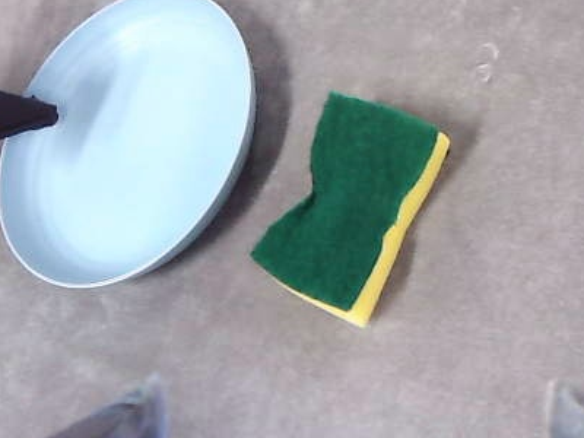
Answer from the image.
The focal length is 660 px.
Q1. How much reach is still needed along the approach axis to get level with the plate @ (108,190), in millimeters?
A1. Close to 306 millimeters.

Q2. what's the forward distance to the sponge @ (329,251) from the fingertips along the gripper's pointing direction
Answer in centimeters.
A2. Roughly 18.0 centimeters.

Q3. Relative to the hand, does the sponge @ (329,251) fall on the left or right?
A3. Easy: left.

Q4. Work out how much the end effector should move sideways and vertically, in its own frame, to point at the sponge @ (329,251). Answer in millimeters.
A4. Go 14 millimeters to the left and 31 millimeters down.

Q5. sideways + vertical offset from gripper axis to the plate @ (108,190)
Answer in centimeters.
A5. The alignment correction needed for the plate @ (108,190) in the gripper's own frame is 16.2 centimeters to the left and 3.3 centimeters down.

